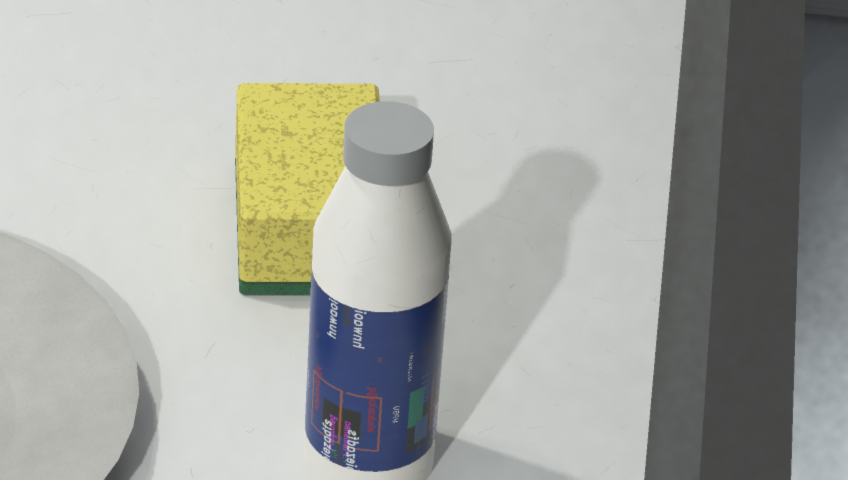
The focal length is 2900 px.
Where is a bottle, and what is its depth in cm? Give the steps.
Location: (378, 304)
Endpoints: (311, 288), (446, 295)
Span in pixels = sqrt((446 - 311)^2 + (295 - 288)^2) = 135 px
Real span ≈ 4.7 cm
Depth = focal length * real span / span in pixels = 2900 * 4.7 / 135 = 101.0 cm
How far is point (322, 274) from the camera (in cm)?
99.2
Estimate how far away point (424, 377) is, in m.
1.016
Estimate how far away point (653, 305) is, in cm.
114.0
